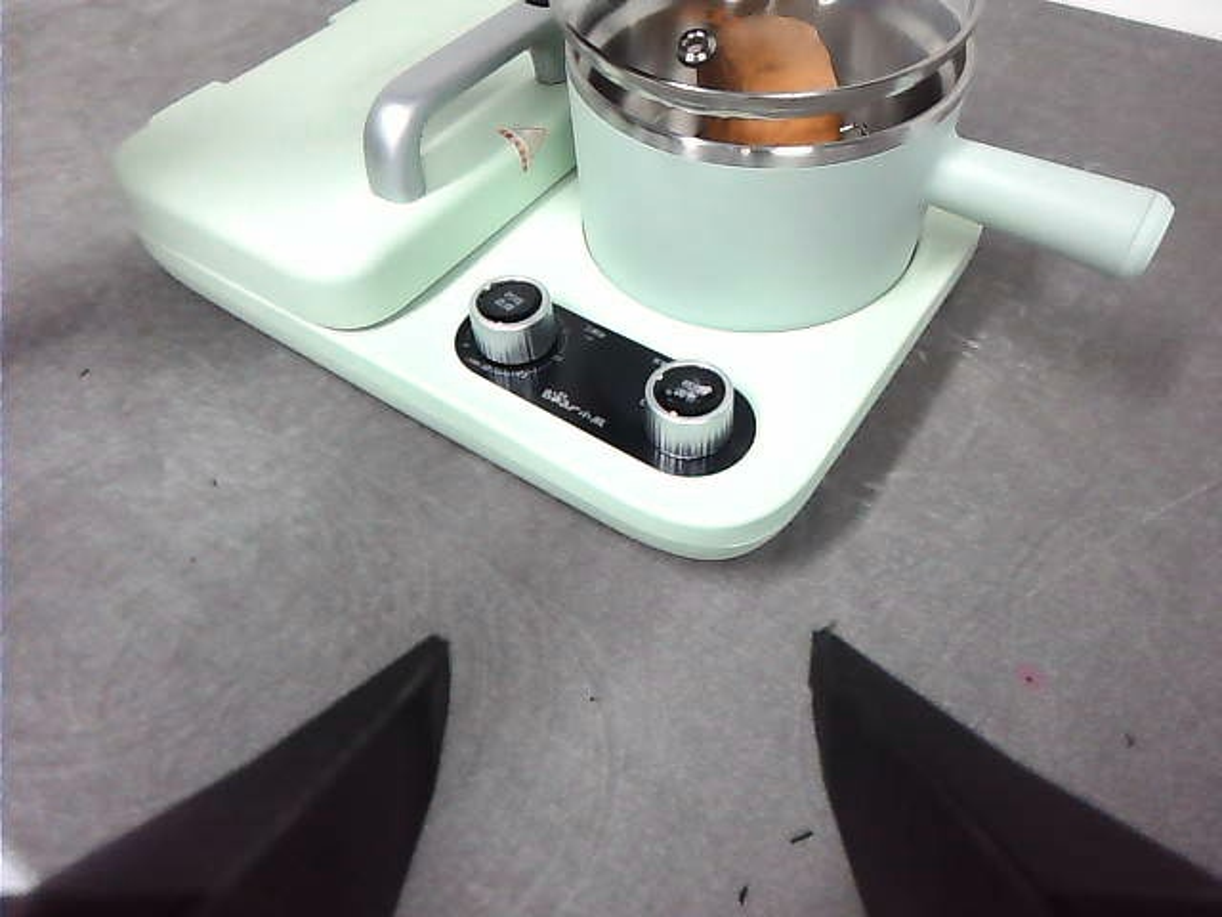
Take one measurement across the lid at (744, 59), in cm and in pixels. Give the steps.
True size ≈ 12.4 cm
Opposite edges: (594, 59), (949, 59)
Apparent size = 949 - 594 = 355 px
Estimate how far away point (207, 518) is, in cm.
37.3
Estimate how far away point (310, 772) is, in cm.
8.4
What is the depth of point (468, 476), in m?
0.383
